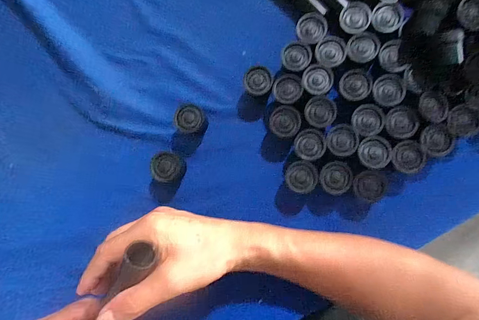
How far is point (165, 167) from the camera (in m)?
0.320
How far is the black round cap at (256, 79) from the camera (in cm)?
33.7
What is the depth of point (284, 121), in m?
0.314
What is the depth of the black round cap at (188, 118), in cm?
34.0
